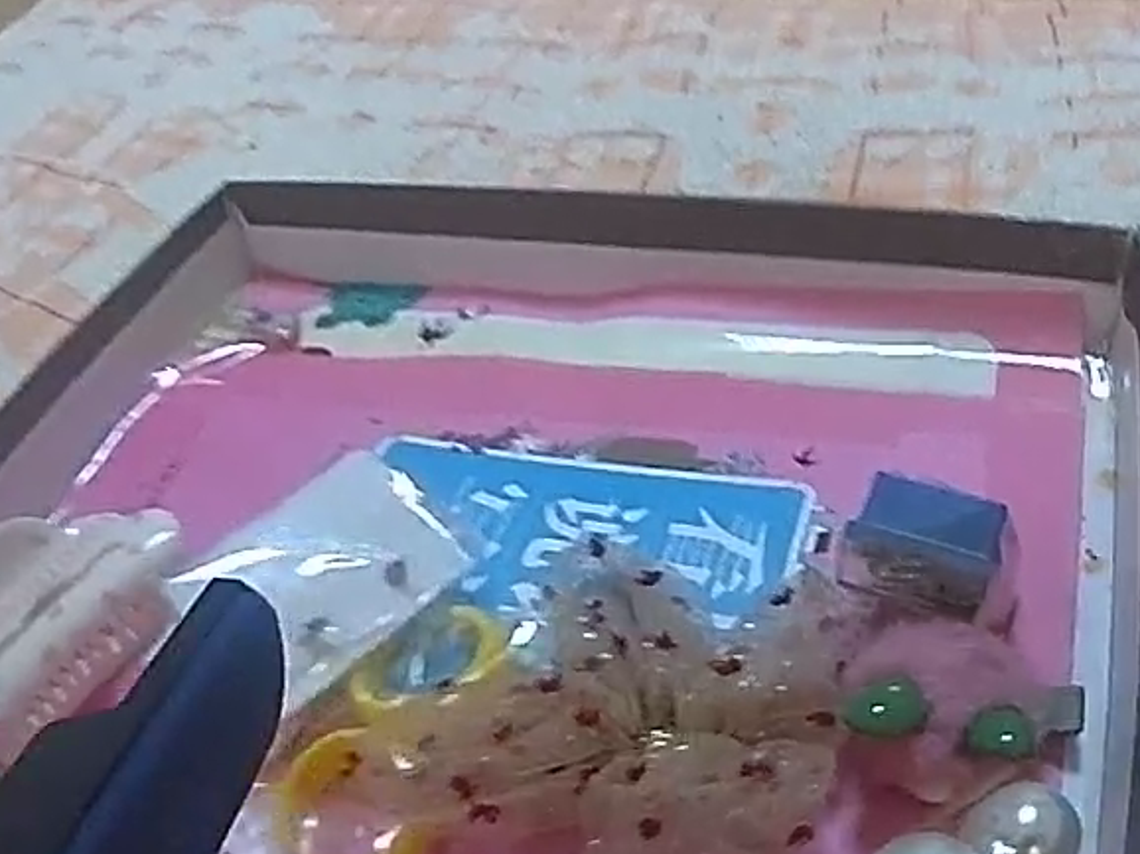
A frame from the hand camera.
Seen from the camera, which direction should I sweep my arm to get from the sheer bow over to the pink fuzzy clip: left or right? Answer: right
To back away from the small blue box at (931, 533), should the gripper move toward the right or left side of the image? Answer: left
To grab the sheer bow from the side while staying clear of the pink fuzzy clip, approach from its left or right side, camera's view? Answer: left
Suppose the small blue box at (931, 533) gets bumped rightward in the photo. Does that move it toward the centre? Answer: no
